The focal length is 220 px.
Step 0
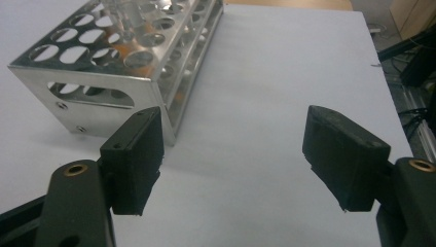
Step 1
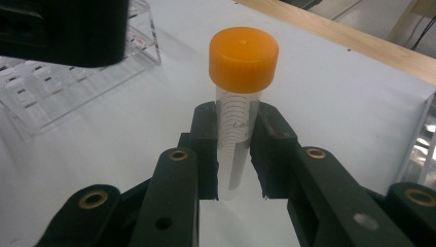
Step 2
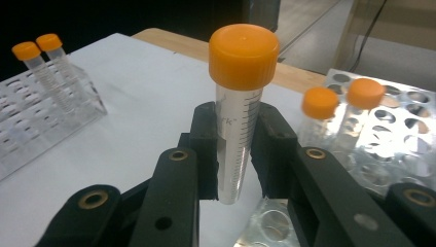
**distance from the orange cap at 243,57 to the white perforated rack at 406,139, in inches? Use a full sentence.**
Taking depth into account, the orange cap at 243,57 and the white perforated rack at 406,139 are 7.8 inches apart.

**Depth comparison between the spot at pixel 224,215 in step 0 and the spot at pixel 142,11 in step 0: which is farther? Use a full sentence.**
Depth comparison of the spot at pixel 224,215 in step 0 and the spot at pixel 142,11 in step 0: the farther is the spot at pixel 142,11 in step 0.

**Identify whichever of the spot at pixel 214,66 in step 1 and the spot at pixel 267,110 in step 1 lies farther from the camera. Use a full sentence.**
Between the spot at pixel 214,66 in step 1 and the spot at pixel 267,110 in step 1, the more distant from the lens is the spot at pixel 267,110 in step 1.

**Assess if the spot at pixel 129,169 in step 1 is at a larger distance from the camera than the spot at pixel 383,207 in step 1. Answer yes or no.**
yes

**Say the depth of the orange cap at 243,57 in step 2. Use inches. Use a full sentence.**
The orange cap at 243,57 in step 2 is at a depth of 2.2 inches.

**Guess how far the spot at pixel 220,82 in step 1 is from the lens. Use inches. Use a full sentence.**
The z-distance from the camera to the spot at pixel 220,82 in step 1 is 2.5 inches.

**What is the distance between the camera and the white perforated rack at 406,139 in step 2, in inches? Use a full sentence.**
Relative to the camera, the white perforated rack at 406,139 in step 2 sits at a depth of 7.1 inches.

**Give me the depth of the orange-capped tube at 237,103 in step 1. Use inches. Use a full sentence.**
The distance between the camera and the orange-capped tube at 237,103 in step 1 comes out to 2.7 inches.

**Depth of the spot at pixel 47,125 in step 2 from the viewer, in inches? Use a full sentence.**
The camera depth at the spot at pixel 47,125 in step 2 is 11.0 inches.

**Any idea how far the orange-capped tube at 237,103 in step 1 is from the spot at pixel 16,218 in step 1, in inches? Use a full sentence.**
The Euclidean distance from the orange-capped tube at 237,103 in step 1 to the spot at pixel 16,218 in step 1 measures 7.8 inches.

